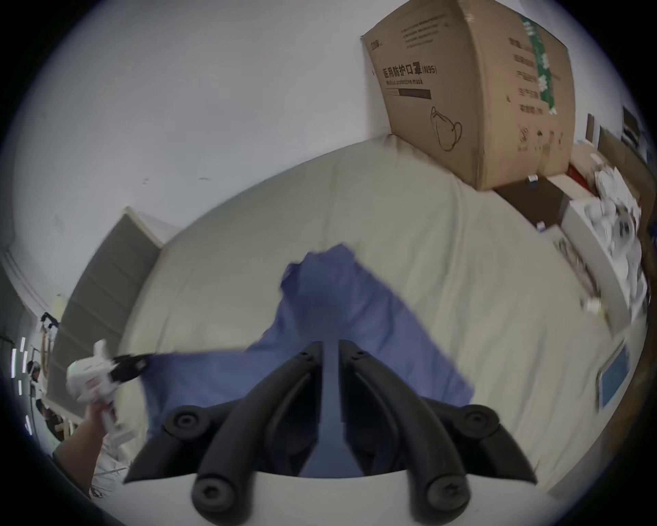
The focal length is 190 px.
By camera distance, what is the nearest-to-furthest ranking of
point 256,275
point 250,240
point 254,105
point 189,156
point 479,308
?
point 479,308
point 256,275
point 250,240
point 254,105
point 189,156

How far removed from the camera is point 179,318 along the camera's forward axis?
1.398ft

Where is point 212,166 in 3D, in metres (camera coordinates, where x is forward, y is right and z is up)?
(0.754, -0.559, 0.464)

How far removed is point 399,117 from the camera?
0.60 metres

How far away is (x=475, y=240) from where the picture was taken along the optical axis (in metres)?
0.28

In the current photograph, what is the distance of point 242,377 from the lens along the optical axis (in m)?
0.27

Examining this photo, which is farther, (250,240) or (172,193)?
(172,193)

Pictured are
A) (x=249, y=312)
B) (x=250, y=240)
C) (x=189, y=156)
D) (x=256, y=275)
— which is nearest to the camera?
(x=249, y=312)

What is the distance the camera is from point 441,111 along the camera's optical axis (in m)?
0.35

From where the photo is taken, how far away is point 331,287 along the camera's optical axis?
1.041 feet

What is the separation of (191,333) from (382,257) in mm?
463

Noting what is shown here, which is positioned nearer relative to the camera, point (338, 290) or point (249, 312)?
point (338, 290)

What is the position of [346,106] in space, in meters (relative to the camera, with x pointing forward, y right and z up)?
(0.658, 0.079, 0.673)

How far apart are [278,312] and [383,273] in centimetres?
19.4

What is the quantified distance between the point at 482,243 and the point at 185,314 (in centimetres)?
70.3

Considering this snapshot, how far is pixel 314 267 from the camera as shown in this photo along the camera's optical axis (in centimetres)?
35.3

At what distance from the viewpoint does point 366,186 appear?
0.49 meters

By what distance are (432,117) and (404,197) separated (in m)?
0.28

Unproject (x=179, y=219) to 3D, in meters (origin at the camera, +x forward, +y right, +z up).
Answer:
(0.910, -0.875, 0.259)

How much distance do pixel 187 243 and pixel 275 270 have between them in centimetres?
65.5

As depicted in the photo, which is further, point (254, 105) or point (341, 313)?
point (254, 105)

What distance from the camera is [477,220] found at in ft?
1.00

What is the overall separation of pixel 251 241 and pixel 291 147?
52.8 centimetres
